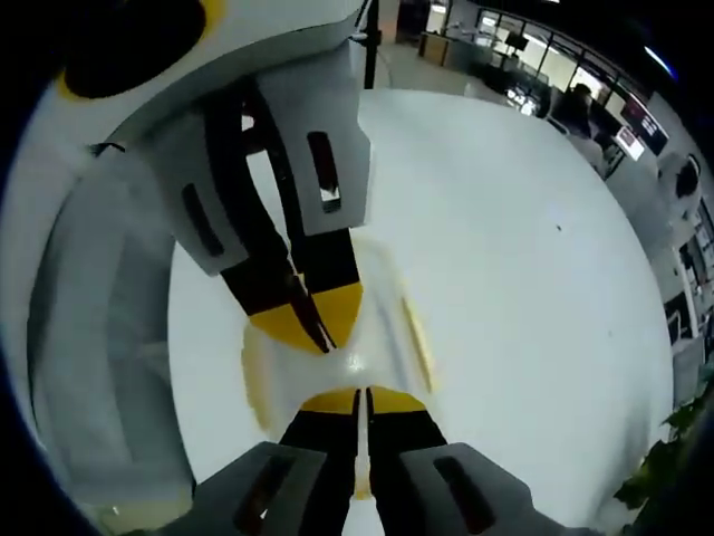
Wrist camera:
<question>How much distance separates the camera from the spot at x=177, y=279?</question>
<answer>Its depth is about 8.8 inches.</answer>
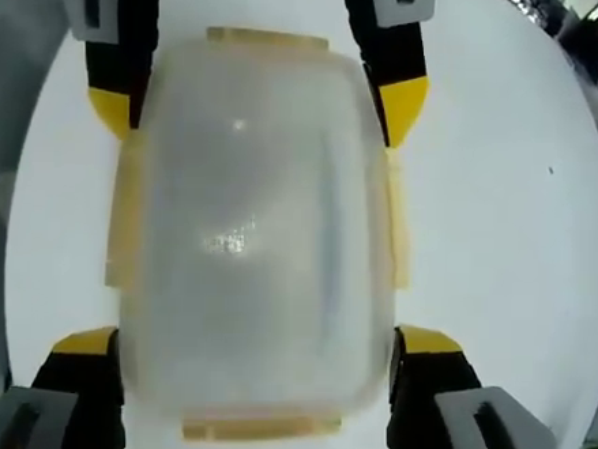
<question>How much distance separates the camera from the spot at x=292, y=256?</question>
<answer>Its depth is about 5.7 inches.</answer>
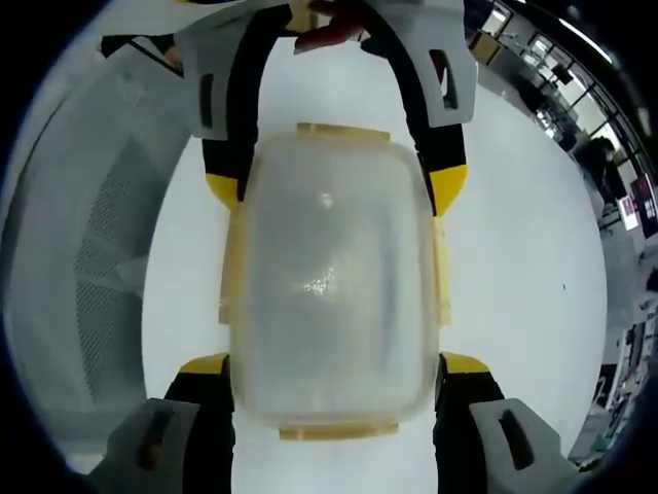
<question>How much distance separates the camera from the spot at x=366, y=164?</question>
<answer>Its depth is about 6.1 inches.</answer>
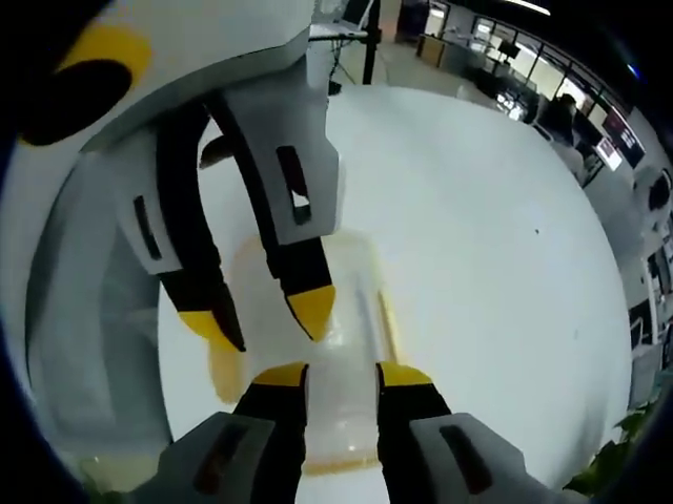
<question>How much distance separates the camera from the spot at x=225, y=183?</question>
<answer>Its depth is about 11.0 inches.</answer>
